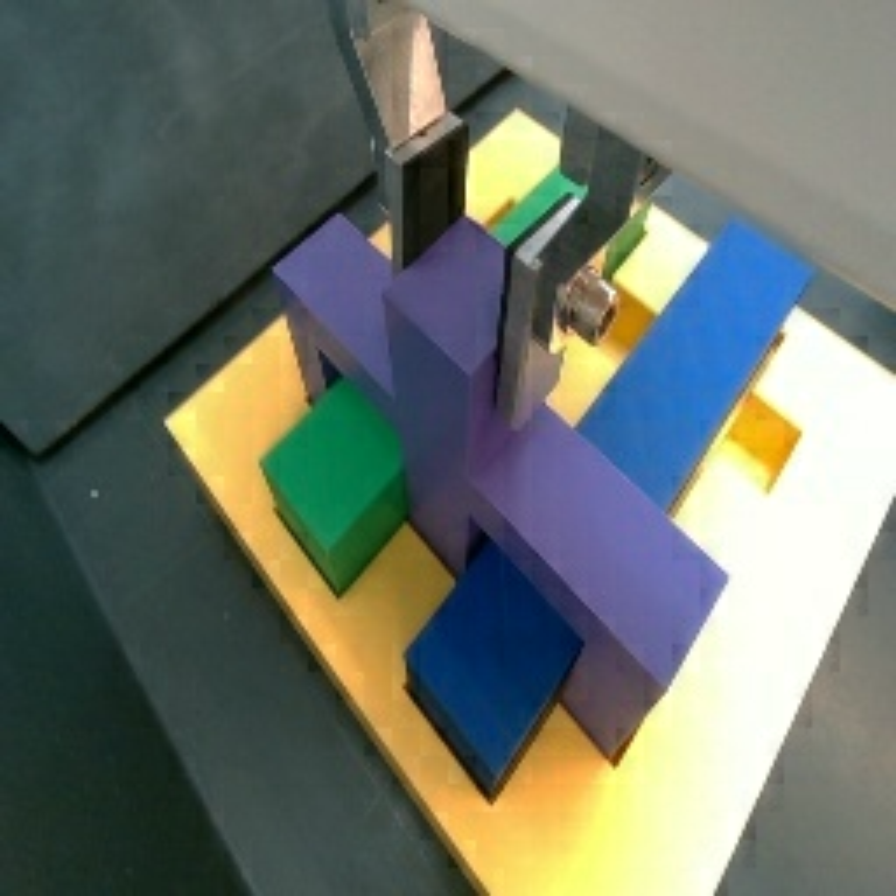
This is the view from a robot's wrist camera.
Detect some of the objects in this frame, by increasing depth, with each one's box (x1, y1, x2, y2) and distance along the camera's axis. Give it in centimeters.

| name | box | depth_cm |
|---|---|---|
| blue block | [406, 542, 581, 798] | 16.1 |
| green block | [262, 378, 406, 595] | 18.0 |
| blue block | [578, 220, 812, 508] | 19.4 |
| yellow board | [168, 217, 896, 896] | 21.2 |
| green block | [490, 168, 584, 248] | 24.4 |

